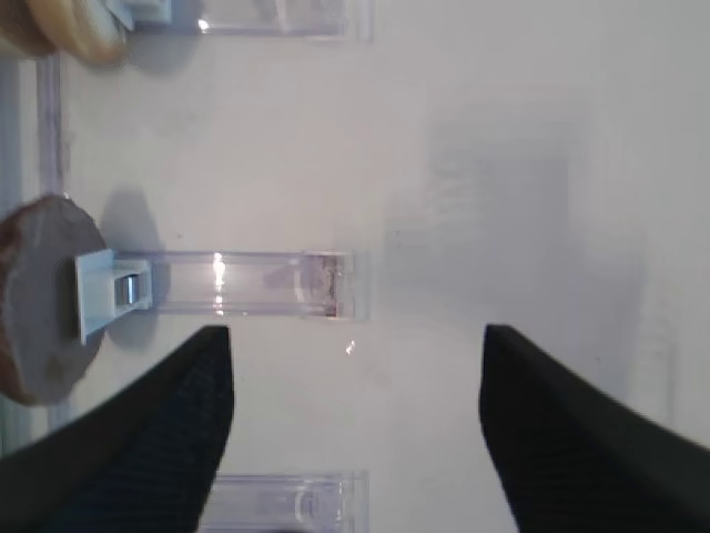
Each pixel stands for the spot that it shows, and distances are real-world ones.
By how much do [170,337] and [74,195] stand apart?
0.092 meters

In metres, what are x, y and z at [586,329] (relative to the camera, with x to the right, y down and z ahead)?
(0.128, 0.045, 0.305)

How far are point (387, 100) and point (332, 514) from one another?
0.236 metres

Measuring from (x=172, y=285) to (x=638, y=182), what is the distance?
0.262m

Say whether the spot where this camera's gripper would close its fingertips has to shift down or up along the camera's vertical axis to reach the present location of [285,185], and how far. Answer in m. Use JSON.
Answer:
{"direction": "up", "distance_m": 0.060}

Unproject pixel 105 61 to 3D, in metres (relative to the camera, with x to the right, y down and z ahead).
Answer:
(-0.118, -0.088, 0.255)

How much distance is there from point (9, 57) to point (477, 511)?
0.334 metres

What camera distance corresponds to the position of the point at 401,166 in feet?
0.972

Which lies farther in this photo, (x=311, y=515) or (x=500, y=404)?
(x=311, y=515)

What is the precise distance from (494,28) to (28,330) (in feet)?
0.868

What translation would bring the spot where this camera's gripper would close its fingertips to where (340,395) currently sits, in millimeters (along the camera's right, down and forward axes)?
(-10, 58, 186)

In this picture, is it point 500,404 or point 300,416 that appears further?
point 300,416

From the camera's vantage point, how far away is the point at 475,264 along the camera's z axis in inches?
11.87

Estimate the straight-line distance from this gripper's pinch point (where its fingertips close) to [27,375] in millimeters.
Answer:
171

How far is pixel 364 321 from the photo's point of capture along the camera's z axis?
304 mm

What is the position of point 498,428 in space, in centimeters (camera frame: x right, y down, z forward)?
(2.8, 3.6, 10.9)

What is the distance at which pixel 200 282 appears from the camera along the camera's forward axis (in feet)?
0.987

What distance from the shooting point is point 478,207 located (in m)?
0.299

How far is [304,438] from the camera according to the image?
31.0 centimetres

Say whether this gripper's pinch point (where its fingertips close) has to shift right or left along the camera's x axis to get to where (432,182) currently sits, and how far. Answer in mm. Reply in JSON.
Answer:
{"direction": "right", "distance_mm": 41}

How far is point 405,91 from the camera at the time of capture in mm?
293

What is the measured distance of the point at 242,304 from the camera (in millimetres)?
303

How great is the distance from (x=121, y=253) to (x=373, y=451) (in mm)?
179

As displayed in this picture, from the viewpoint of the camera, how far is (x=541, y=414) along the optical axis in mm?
88

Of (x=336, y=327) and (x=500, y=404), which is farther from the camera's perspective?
(x=336, y=327)
